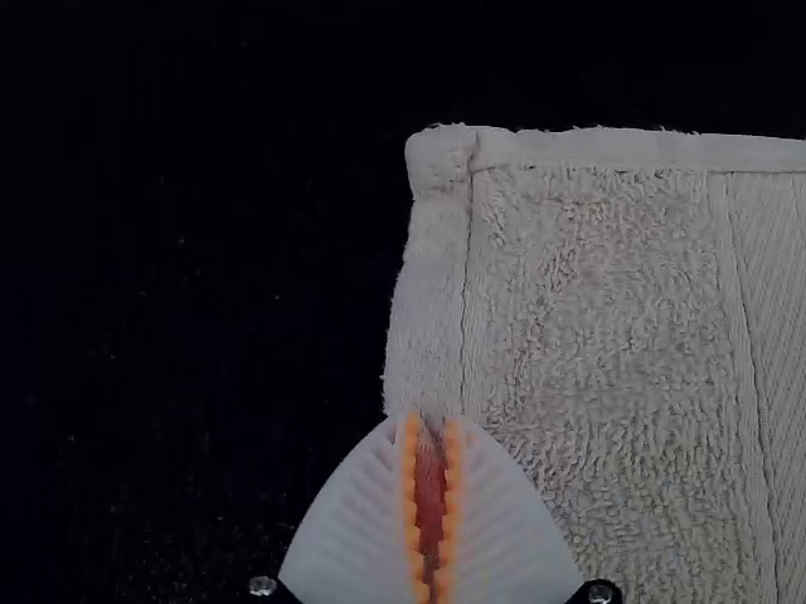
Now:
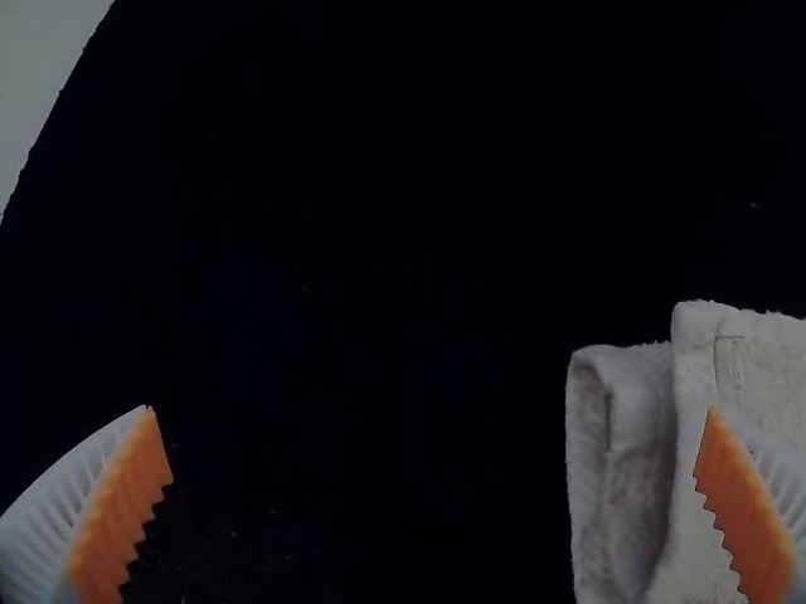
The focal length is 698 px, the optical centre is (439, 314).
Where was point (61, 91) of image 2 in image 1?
out of view
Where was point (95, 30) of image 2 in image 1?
out of view
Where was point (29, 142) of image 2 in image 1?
out of view
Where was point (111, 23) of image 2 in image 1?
out of view
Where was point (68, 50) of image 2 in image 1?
out of view
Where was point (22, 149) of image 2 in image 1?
out of view
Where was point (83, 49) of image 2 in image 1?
out of view
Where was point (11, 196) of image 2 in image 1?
out of view
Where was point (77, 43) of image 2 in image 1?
out of view
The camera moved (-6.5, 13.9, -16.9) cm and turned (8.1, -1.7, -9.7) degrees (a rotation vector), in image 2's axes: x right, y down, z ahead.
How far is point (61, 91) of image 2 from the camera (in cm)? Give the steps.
Same point in image 1: out of view, so can't triangulate
Depth ≈ 29.0 cm
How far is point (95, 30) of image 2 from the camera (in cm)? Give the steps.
Same point in image 1: out of view, so can't triangulate
Depth ≈ 31.3 cm
